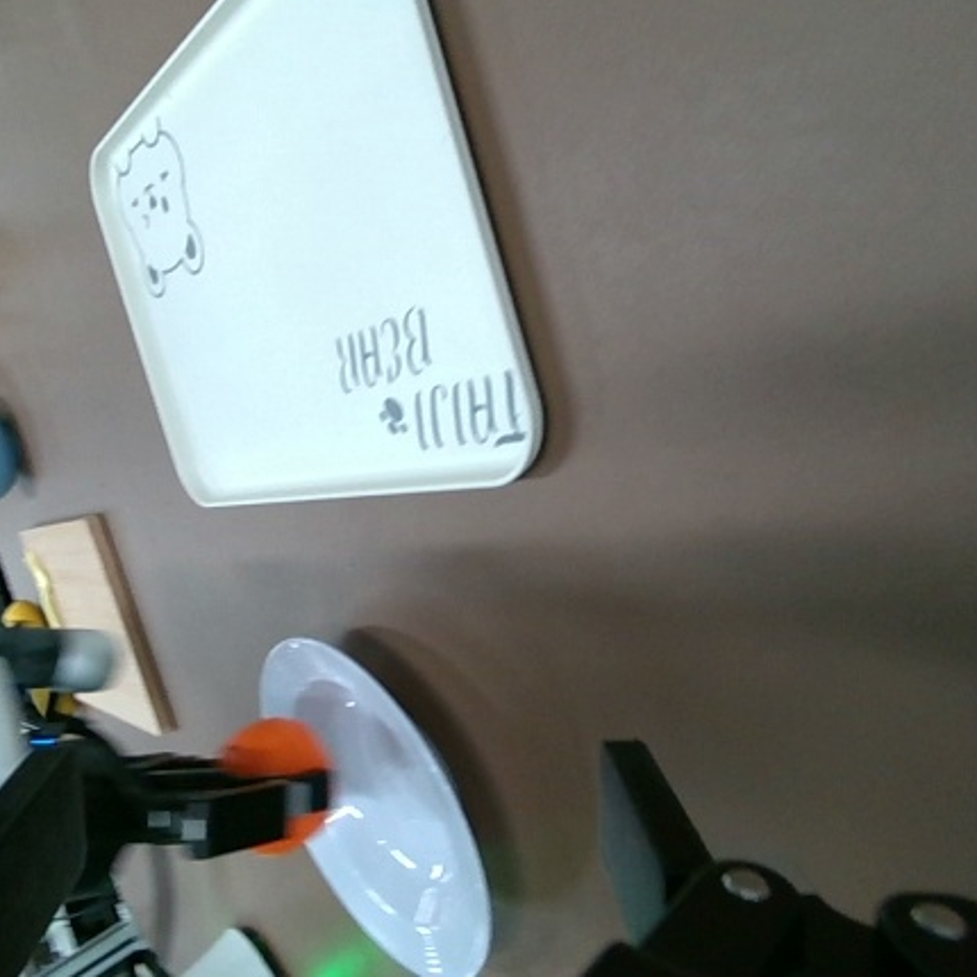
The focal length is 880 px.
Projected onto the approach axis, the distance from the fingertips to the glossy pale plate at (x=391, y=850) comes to 37 cm.
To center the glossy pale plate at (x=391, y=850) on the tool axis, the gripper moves 1 cm to the right and 25 cm down.
